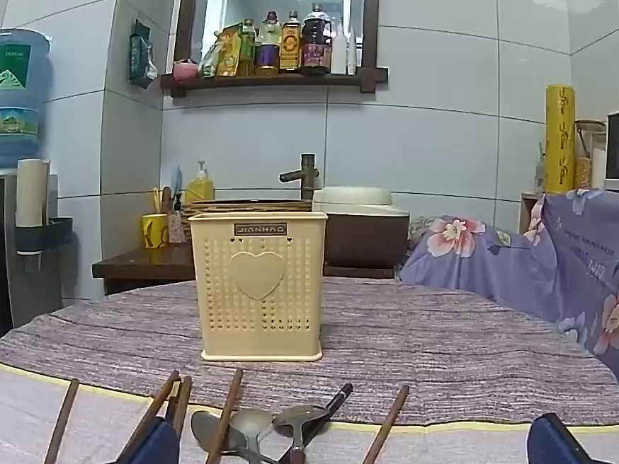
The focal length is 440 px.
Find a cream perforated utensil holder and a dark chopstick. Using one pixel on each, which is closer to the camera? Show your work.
Cream perforated utensil holder: at (258, 264), depth ≈ 43.7 cm
Dark chopstick: at (396, 407), depth ≈ 37.2 cm
Compare the depths: 37.2 < 43.7
Closer: dark chopstick
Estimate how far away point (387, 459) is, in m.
0.30
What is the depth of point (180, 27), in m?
1.27
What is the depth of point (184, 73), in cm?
124.7
